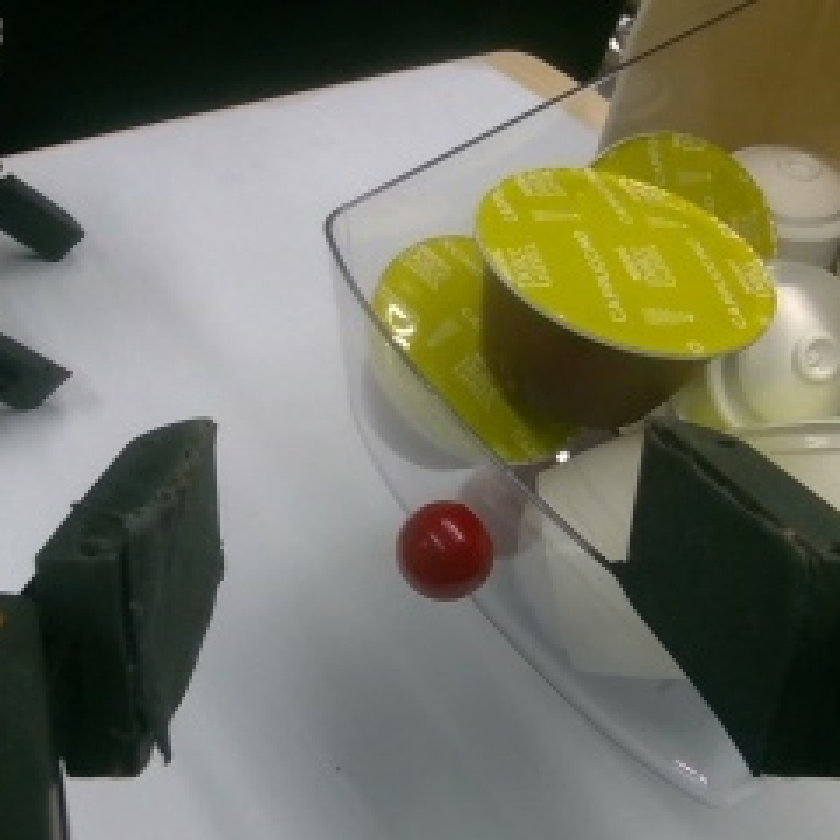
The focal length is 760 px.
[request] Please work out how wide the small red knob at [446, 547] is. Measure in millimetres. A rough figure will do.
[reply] 17 millimetres
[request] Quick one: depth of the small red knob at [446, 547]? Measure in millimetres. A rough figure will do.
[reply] 127 millimetres
